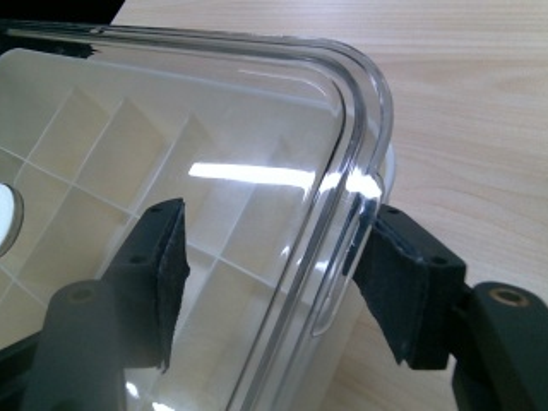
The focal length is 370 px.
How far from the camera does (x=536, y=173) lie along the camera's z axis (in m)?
0.183

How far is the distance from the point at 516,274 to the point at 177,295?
15.1cm

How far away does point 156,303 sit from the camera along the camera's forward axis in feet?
0.236

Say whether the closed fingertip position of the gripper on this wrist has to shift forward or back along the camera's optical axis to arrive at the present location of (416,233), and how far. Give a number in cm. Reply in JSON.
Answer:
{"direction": "back", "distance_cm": 2.6}

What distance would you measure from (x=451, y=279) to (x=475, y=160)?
14.2 cm

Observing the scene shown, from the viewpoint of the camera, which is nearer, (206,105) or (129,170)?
(206,105)

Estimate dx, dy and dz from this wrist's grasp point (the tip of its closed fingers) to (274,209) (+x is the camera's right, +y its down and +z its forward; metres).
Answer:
(0.002, -0.004, 0.057)

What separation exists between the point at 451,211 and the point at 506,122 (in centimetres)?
5.4

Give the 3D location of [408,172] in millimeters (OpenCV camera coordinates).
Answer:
(70, -18, 202)

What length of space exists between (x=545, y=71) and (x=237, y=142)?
16.0 centimetres

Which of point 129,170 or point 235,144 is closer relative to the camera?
point 235,144

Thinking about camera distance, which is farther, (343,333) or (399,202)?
(399,202)

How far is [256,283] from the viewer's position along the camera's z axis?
164 mm

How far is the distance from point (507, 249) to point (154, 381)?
0.539ft

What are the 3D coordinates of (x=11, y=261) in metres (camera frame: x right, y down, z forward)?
(-0.157, 0.033, 0.207)

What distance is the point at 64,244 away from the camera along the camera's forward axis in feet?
0.715

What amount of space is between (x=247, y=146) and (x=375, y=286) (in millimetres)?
120

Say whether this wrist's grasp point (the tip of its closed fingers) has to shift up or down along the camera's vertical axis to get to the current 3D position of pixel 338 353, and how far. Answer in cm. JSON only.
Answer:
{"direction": "down", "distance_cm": 6.1}

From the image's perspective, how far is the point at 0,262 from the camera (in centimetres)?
21.1

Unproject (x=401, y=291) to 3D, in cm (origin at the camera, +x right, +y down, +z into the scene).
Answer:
(2.7, 1.8, 8.1)

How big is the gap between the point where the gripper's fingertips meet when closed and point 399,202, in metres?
0.108

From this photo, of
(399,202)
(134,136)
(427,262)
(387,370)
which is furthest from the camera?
(134,136)

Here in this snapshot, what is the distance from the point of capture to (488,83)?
0.207 m

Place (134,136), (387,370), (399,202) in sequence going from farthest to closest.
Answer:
(134,136) → (399,202) → (387,370)

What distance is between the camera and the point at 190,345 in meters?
0.166

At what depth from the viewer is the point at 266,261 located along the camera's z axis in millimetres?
163

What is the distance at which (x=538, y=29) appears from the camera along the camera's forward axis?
210 mm
